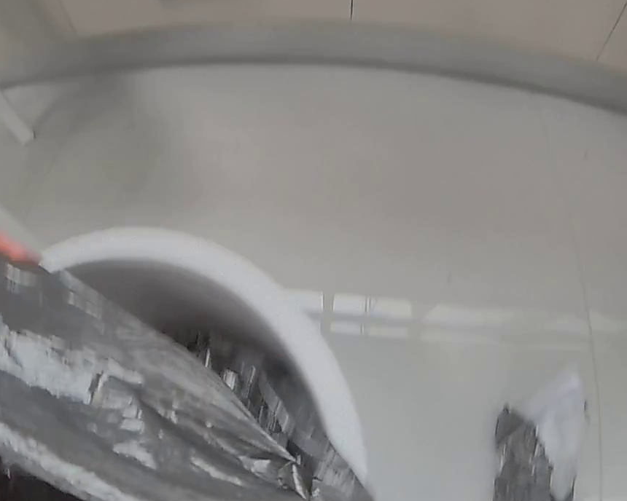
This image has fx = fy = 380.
[request] Ranking point (510,433) and point (51,75) by distance from the camera, which comes out farther? Tell me briefly.
[reply] Looks like point (51,75).
[request] please estimate depth for point (71,0)
Tell me briefly.
[reply] 47.2 centimetres from the camera.
[request] Camera distance of point (562,301)? Tell me briefly.
[reply] That's 41.1 centimetres.
[request] quick q: point (88,107) farther from cam than point (550,418)?
[reply] Yes.
[request] I want to know how far point (186,272) is from the camera. Tell me briefly.
[reply] I'd say 16.5 centimetres.
[request] how far apart point (71,0) and point (88,107)
Tell me briefly.
[reply] 19.4 centimetres
